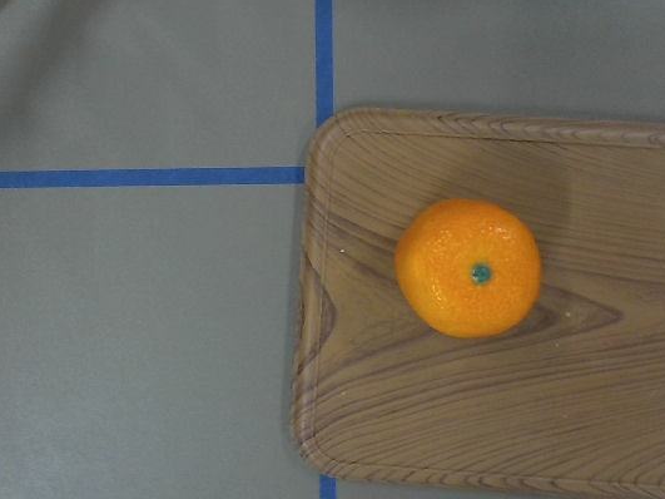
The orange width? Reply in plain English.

The estimated width of the orange is 7.1 centimetres.

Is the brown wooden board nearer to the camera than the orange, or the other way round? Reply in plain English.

Of the orange and the brown wooden board, the camera is closer to the orange.

